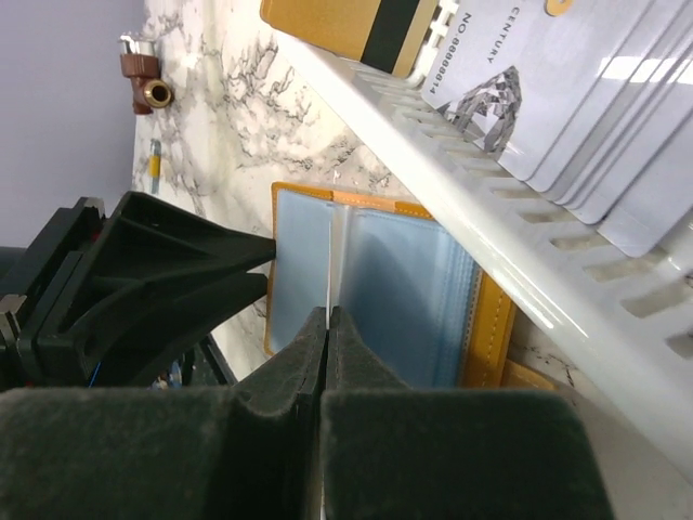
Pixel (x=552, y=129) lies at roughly 10.6 cm from the camera.
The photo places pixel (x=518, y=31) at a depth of 11.2 cm.
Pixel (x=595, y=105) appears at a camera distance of 9.8 cm.
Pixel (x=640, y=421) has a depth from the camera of 6.9 cm.
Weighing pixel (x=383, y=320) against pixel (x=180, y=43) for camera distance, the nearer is pixel (x=383, y=320).
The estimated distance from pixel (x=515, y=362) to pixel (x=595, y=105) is 7.5 cm.
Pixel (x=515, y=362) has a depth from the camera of 13.0 cm.
